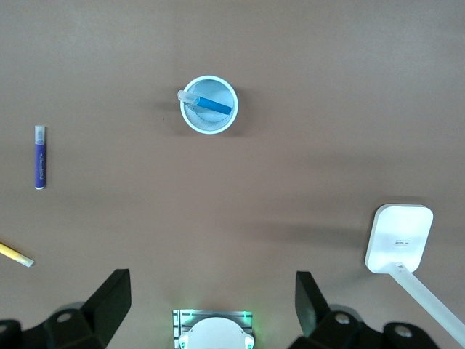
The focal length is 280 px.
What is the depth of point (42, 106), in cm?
53.2
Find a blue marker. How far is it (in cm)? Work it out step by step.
Position in the image: (41, 158)
Edge pixels: (40, 126), (40, 189)
Span in the image = 189 - 126 = 63 px
Physical span ≈ 13.0 cm
Depth = focal length × physical span / span in the image = 280 × 13.0 / 63 = 57.8 cm
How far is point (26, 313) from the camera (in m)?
0.688
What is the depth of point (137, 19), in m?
0.486
